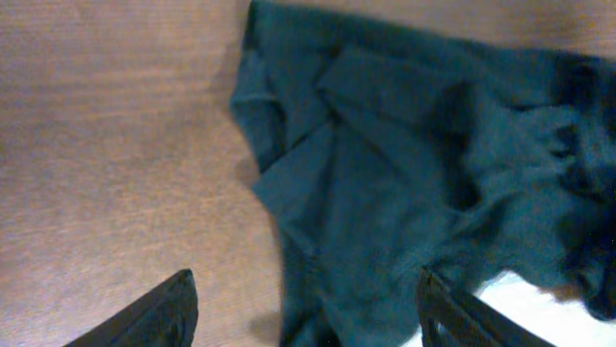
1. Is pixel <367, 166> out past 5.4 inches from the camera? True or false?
True.
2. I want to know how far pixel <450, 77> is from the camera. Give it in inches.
Around 6.9 inches.
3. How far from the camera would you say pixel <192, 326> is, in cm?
9.2 centimetres from the camera.
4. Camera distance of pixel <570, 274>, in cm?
Maybe 20.1 centimetres.
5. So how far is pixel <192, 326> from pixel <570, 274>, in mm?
My estimate is 233 millimetres.
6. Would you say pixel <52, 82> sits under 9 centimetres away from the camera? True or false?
False.
